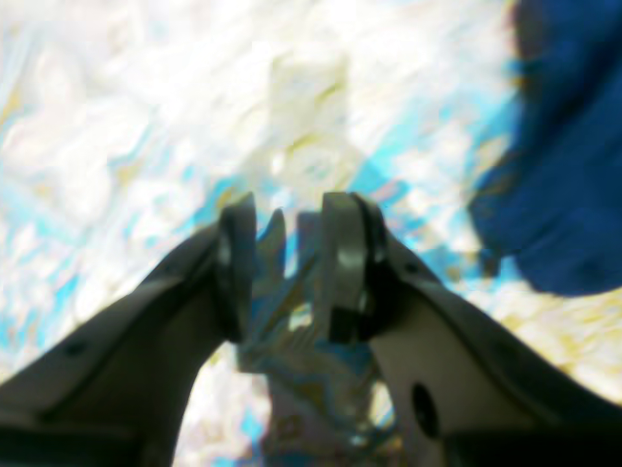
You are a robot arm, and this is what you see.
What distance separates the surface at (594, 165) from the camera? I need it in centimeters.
14.9 cm
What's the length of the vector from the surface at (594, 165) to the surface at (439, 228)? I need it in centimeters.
6.6 cm
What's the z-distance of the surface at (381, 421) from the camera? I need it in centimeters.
18.1 cm
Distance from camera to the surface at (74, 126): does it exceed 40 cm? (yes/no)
no
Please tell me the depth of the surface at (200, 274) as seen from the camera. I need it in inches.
3.3 in
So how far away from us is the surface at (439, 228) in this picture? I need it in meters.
0.166 m
